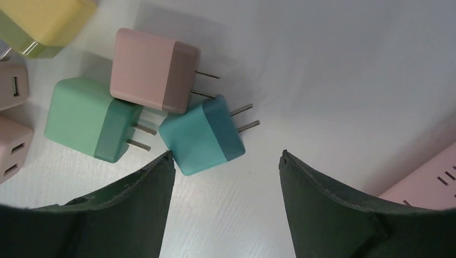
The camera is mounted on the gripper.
If a robot mixed up left and right and fetched what it thought was the left one of the teal plug @ (200,133) and the green plug @ (92,124) in this image, which would it bring, the teal plug @ (200,133) or the green plug @ (92,124)?
A: the teal plug
B: the green plug
A: the teal plug
Should a hand pushing the green plug @ (92,124) toward the gripper rest on its left side, camera's view?
A: yes
B: no
A: yes
